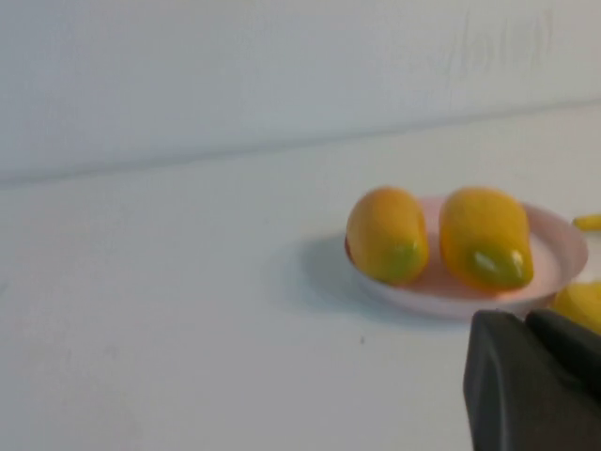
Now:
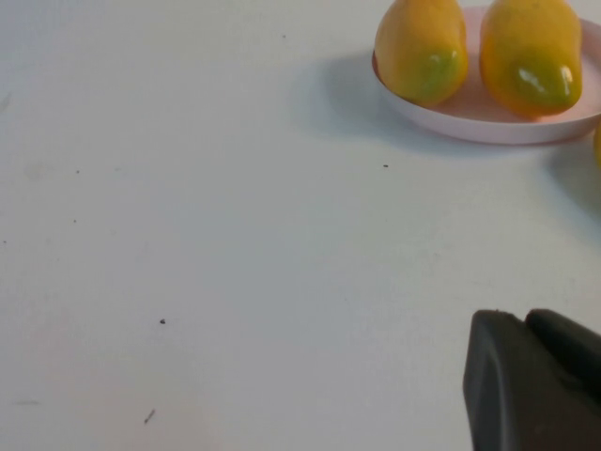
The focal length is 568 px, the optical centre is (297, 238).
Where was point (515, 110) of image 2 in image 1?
[476, 289]
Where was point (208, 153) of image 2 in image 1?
[195, 335]
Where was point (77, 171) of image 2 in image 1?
[68, 357]
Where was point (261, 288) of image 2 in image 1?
out of view
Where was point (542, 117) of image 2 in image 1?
[501, 295]
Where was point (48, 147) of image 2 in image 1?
[41, 333]
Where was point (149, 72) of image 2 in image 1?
[141, 257]
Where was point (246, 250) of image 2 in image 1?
[231, 436]
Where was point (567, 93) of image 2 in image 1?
[520, 274]
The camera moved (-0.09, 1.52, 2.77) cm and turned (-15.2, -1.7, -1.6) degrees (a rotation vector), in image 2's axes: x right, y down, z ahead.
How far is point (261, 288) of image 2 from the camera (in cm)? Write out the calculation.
Match in image 1: out of view, so can't triangulate
Depth ≈ 29.3 cm
